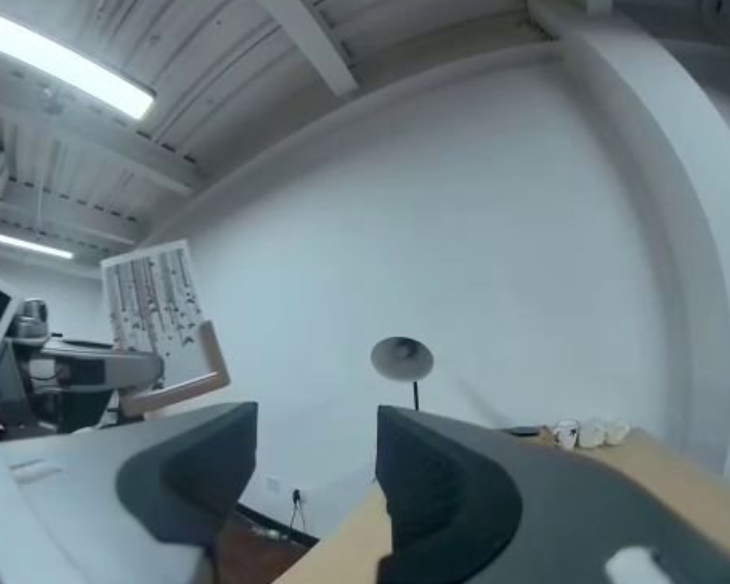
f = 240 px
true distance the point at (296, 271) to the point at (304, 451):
987mm
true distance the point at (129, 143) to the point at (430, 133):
2325mm
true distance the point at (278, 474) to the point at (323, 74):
2319mm
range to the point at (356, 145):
1305mm
